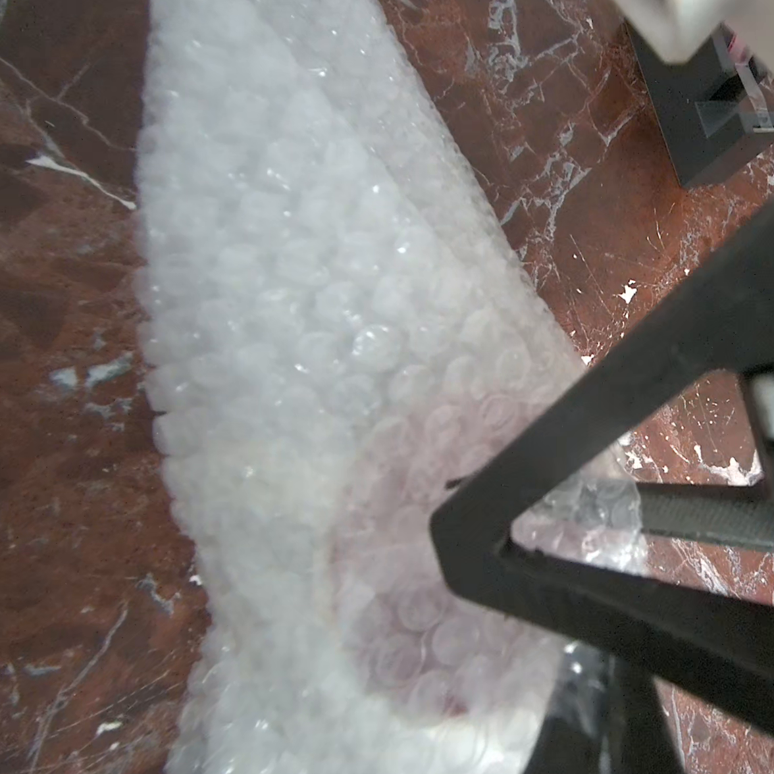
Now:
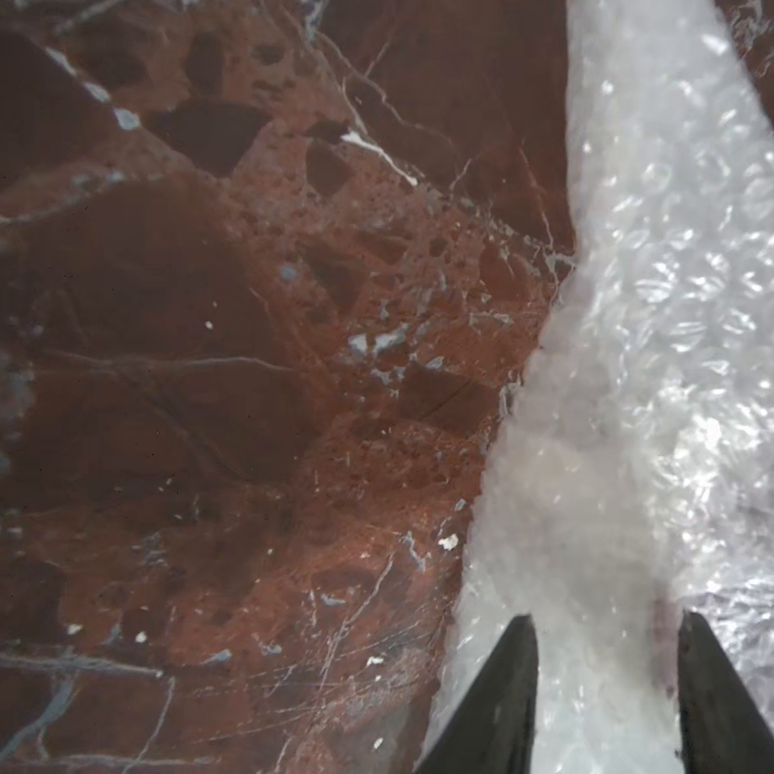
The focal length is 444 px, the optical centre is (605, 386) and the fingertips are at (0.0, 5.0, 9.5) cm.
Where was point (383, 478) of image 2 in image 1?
[108, 521]
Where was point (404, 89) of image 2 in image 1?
[111, 112]
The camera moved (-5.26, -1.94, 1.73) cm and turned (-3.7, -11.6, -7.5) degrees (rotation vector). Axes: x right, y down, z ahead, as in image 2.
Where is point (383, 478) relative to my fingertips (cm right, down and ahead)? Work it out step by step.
Same point in image 1: (108, 521)
Lens distortion: small
Corrected for the turn = (108, 521) rotated by (3.7, 11.6, 7.5) degrees = (270, 422)
Parallax in x = 270 - 383 = -113 px
Pixels from centre = 270 - 605 = -335 px
Depth = (focal length × move right - pixels from centre × move ahead) / parallax = (444 × (-5.26) - (-335) × 1.73) / (-113) = (-2335.44 - (-579.55)) / (-113) = -1755.89 / (-113) = 15.5 cm
Right of the camera ≈ -7.8 cm
Down from the camera ≈ 3.0 cm
Offset = (right, down, depth) - fingertips = (-7.8, 3.0, 15.5) - (0.0, 5.0, 9.5) = (-7.8, -2.0, 6.0) cm
Between the fingers? no
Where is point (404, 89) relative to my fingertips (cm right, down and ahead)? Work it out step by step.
Same point in image 1: (111, 112)
Lens distortion: small
Corrected for the turn = (111, 112) rotated by (3.7, 11.6, 7.5) degrees = (296, 72)
Parallax in x = 296 - 404 = -108 px
Pixels from centre = 296 - 605 = -309 px
Depth = (focal length × move right - pixels from centre × move ahead) / parallax = (444 × (-5.26) - (-309) × 1.73) / (-108) = (-2335.44 - (-534.57)) / (-108) = -1800.87 / (-108) = 16.7 cm
Right of the camera ≈ -7.6 cm
Down from the camera ≈ -10.5 cm
Offset = (right, down, depth) - fingertips = (-7.6, -10.5, 16.7) - (0.0, 5.0, 9.5) = (-7.6, -15.5, 7.2) cm
Between the fingers? no
